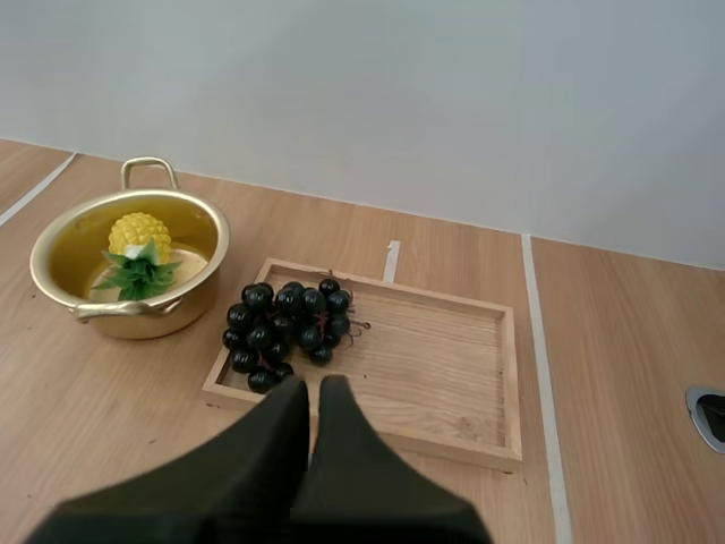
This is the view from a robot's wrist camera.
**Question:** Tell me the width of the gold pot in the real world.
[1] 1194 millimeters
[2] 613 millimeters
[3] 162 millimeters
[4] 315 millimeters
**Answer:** 3

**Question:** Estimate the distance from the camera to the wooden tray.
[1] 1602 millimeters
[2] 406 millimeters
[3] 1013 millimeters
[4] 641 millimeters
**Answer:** 2

